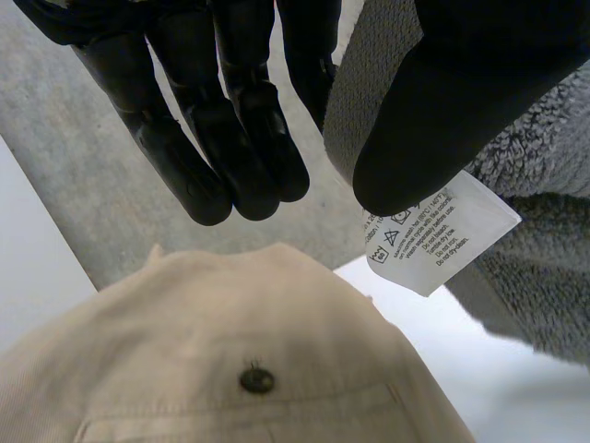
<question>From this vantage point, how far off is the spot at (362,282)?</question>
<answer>about 46.0 cm</answer>
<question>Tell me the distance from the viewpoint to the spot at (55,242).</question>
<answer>about 50.1 cm</answer>
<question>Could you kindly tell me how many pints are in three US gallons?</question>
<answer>There are 24 US pints in three US gallons.</answer>
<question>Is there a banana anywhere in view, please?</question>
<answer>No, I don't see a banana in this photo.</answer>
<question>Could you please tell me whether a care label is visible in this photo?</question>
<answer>Yes, it is.</answer>
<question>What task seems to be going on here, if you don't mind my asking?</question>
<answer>Handling cloth items, perhaps sorting or folding.</answer>
